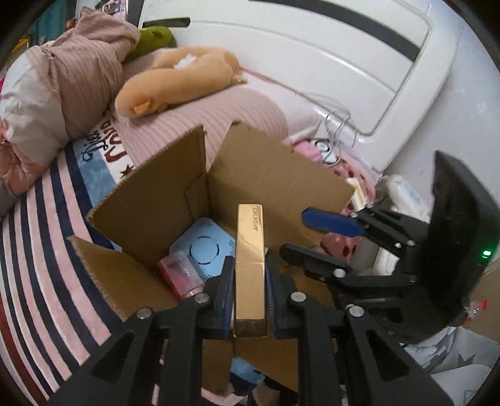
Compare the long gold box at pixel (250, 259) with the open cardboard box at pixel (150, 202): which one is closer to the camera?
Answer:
long gold box
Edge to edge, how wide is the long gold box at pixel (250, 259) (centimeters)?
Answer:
1.7
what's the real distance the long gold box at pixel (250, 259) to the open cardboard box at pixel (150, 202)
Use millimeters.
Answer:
111
